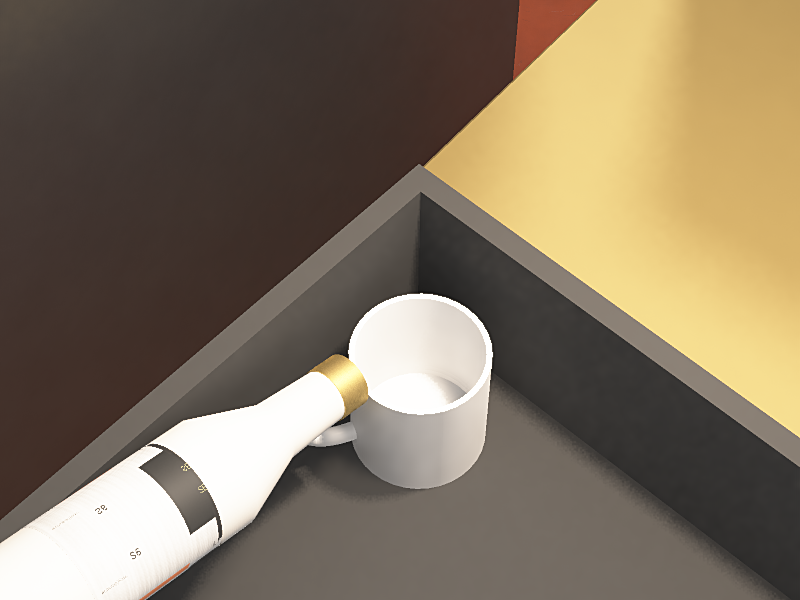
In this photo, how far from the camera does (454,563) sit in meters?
0.996

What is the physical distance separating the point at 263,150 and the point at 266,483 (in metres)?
0.482

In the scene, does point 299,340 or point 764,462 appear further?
point 299,340

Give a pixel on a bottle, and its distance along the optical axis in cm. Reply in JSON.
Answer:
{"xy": [174, 496], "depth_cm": 86.4}

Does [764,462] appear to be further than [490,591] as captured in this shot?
No

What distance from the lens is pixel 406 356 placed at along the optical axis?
104.4 cm

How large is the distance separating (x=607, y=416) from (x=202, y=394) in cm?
22.2

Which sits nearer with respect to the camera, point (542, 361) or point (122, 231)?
point (542, 361)

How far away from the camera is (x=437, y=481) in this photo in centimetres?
101.8

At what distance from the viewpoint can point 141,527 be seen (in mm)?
852

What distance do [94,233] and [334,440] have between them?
0.285 metres

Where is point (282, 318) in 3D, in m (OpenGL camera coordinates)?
(-0.060, -0.009, -0.952)

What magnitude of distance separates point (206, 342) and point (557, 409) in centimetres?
46.4

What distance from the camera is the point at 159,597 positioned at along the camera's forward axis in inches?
38.74

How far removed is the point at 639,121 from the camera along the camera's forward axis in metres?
1.176

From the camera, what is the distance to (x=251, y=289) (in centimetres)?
144.9

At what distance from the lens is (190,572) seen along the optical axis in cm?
99.2

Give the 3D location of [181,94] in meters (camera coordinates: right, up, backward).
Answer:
(-0.142, 0.133, -1.207)
